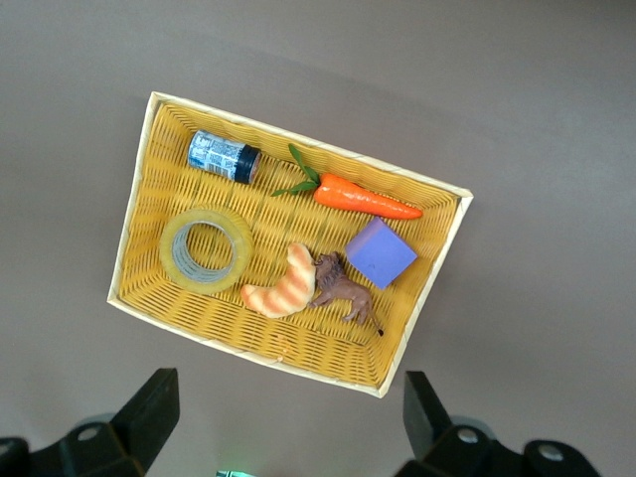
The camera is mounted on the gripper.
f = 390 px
[request] Quick check: is the tape to the left of the end effector?
[reply] yes
[request] Which side of the image would the tape move toward on its way to the yellow basket at 310,343, the left or the right?
[reply] right
